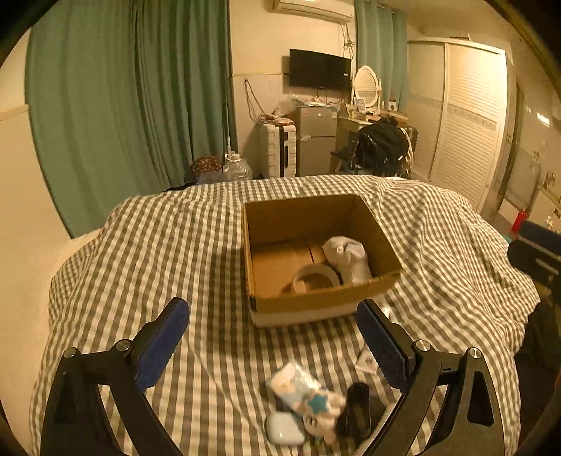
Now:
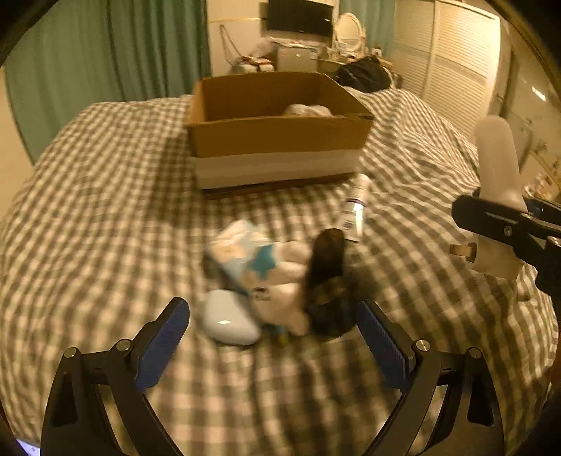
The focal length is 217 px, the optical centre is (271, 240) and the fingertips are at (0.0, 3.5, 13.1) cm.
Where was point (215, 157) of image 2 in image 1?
[268, 313]
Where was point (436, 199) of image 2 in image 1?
[439, 337]
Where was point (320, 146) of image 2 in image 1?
[355, 299]
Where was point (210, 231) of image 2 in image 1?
[264, 362]
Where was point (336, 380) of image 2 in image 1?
out of view
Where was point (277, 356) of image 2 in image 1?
[313, 453]
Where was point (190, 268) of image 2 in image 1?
[253, 395]
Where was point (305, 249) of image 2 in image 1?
[341, 398]
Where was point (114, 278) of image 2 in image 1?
[202, 415]
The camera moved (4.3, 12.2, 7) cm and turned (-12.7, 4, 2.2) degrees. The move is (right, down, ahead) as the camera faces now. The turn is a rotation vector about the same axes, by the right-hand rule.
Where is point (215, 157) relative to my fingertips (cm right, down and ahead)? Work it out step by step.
In image 1: (268, 313)
Lens distortion: too large to triangulate
Estimated depth: about 21.1 cm
Right of the camera: about -6.0 cm
Down from the camera: about -8.7 cm
From the fingertips = (right, down, depth) - fingertips = (-6.0, -8.7, 21.1) - (0.0, 3.5, 13.1) = (-6.0, -12.2, 8.0) cm
If I closed now, would that point be between the fingertips? no
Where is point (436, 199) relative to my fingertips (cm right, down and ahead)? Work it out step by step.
In image 1: (439, 337)
Lens distortion: too large to triangulate
Estimated depth: about 18.6 cm
Right of the camera: about 18.4 cm
Down from the camera: about -4.6 cm
From the fingertips = (right, down, depth) - fingertips = (18.4, -4.6, 18.6) - (0.0, 3.5, 13.1) = (18.4, -8.1, 5.5) cm
If I closed now, would that point be between the fingertips? no
